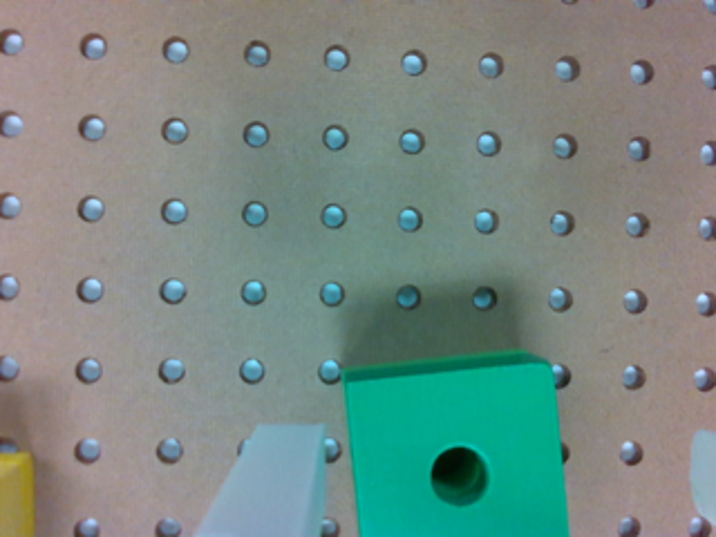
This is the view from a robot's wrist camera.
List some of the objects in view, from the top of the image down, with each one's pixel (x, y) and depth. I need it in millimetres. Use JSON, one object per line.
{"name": "green block", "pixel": [450, 446], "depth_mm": 194}
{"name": "yellow block", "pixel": [16, 470], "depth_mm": 206}

